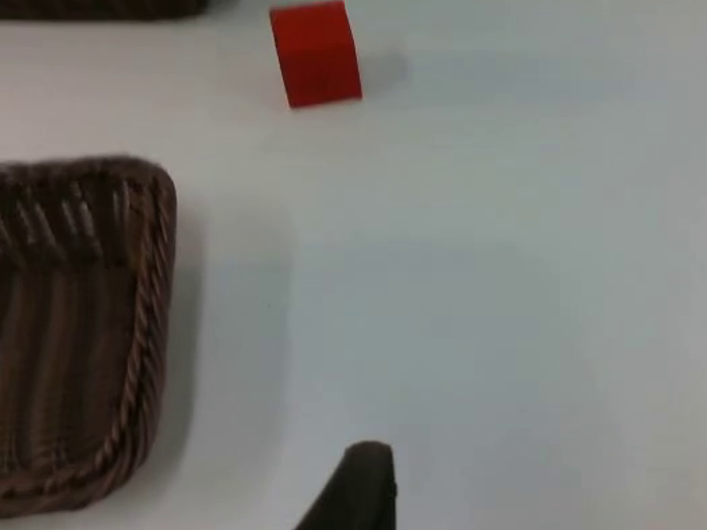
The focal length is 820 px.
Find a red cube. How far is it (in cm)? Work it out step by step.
Position in the image: (313, 32)
Endpoints: (308, 4), (324, 102)
Span in pixels = √((324 - 308)² + (102 - 4)²) = 99 px
Actual span ≈ 6.2 cm
Distance from the camera = focal length · actual span / span in pixels = 820 · 6.2 / 99 = 51.4 cm
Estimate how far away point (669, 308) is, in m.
0.444
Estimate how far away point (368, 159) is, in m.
0.519
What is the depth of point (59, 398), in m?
0.413
